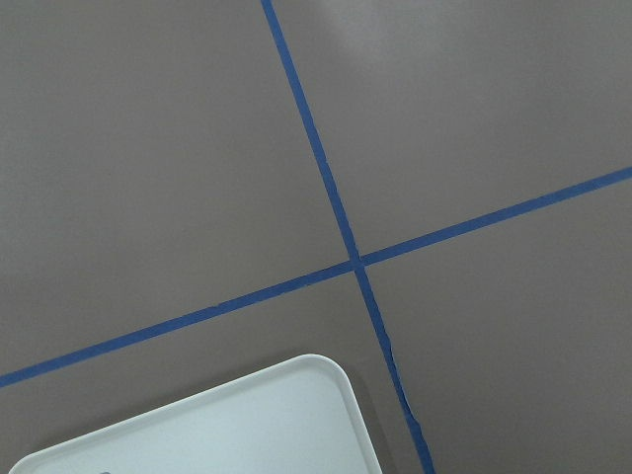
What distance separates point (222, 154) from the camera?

441 mm

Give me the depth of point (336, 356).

402 mm

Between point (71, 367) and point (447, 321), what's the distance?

337 mm

